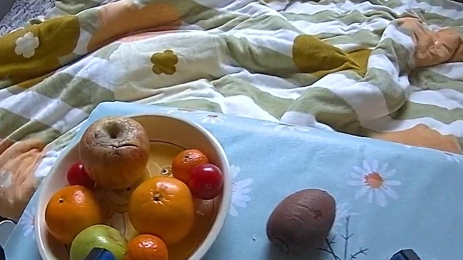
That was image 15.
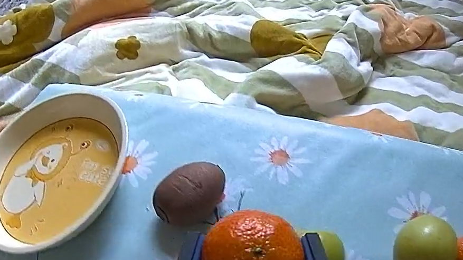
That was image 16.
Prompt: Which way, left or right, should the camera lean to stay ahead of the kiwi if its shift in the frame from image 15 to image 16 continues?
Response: Left

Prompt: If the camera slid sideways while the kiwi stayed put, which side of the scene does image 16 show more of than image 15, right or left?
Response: Right

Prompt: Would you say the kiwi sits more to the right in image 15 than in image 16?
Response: Yes

